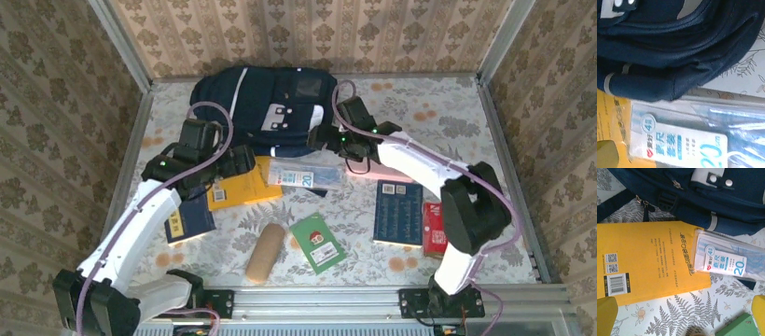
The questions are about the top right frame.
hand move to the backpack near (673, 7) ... left 3.2 cm, up 4.7 cm and forward 10.9 cm
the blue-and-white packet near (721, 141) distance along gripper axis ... 8.4 cm
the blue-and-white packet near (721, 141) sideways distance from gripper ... right 0.9 cm
